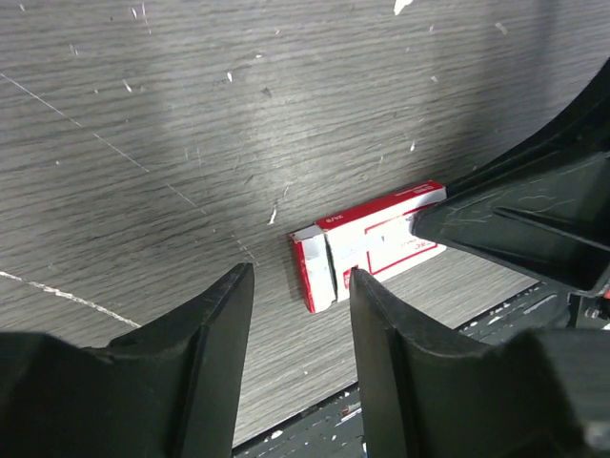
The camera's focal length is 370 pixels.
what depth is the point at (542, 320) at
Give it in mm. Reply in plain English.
The z-distance from the camera to the point at (542, 320) is 300 millimeters.

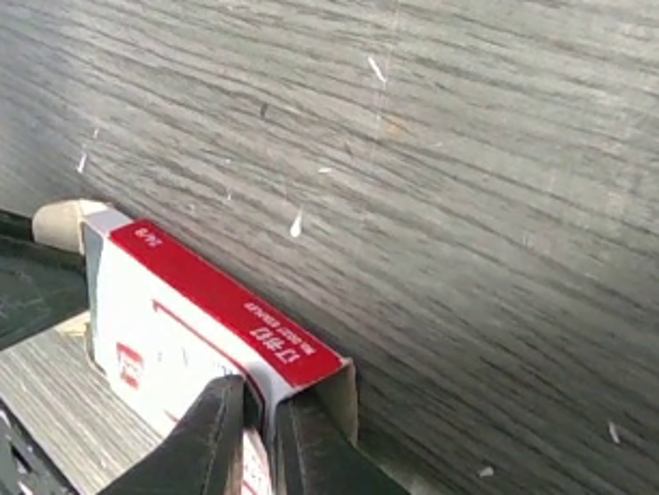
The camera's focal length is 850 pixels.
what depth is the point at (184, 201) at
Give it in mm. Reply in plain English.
The z-distance from the camera to the point at (184, 201) is 167 millimeters.

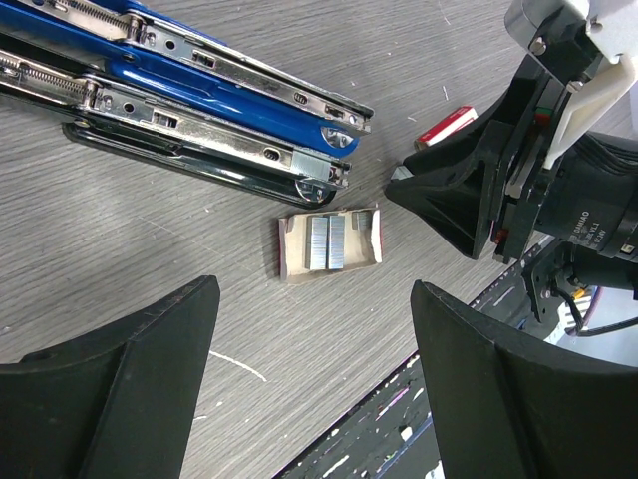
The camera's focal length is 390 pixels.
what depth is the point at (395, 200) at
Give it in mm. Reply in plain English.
The z-distance from the camera to the point at (395, 200) is 283 millimeters.

